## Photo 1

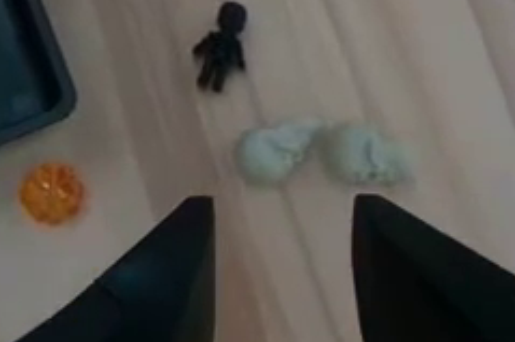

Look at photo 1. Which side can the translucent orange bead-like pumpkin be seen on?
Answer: left
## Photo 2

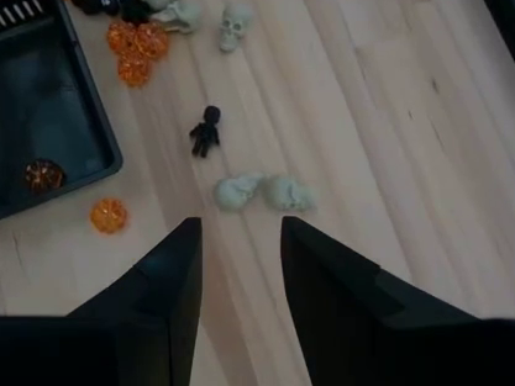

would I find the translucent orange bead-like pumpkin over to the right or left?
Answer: left
